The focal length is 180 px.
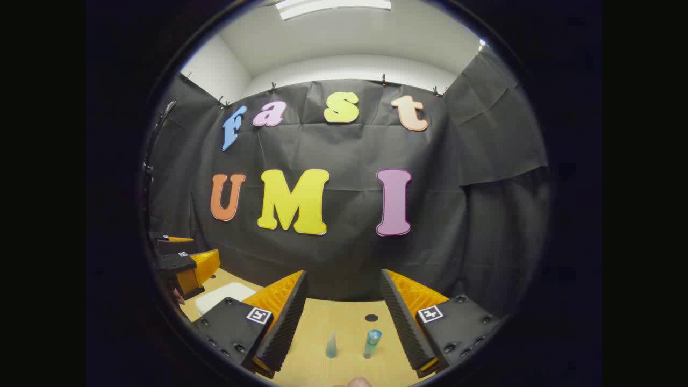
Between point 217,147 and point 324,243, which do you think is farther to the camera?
point 217,147

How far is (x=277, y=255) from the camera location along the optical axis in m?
0.725

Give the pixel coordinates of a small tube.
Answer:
(331, 344)

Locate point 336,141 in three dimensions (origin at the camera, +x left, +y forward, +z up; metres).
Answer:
(0.055, 0.820, 0.315)

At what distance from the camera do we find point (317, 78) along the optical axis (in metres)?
1.024

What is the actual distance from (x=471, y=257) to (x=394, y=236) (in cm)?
51.0

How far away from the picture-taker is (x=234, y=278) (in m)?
0.724

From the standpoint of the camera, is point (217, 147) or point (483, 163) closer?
point (483, 163)

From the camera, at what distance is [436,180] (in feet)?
2.569

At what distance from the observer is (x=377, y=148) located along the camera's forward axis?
2.607 ft

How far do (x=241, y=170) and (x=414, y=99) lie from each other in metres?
1.201

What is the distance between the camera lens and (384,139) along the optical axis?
0.805 m

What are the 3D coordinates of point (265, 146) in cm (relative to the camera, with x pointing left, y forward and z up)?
(48.4, 87.6, 33.3)

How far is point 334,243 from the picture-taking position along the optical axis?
0.711 meters

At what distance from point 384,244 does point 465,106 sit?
1.073 m

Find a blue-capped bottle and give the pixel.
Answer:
[370, 343]

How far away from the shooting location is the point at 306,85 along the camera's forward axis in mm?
915

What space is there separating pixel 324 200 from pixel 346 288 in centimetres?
49.3
